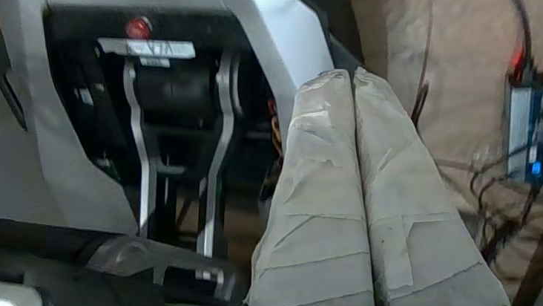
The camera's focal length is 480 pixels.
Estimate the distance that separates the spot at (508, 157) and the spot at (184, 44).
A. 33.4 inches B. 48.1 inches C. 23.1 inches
C
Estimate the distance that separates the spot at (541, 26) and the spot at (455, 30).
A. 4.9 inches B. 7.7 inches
A
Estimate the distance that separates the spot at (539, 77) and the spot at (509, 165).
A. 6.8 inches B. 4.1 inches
A
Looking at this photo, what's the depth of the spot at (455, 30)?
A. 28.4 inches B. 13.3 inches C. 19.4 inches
A
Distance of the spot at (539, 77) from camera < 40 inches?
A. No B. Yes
B
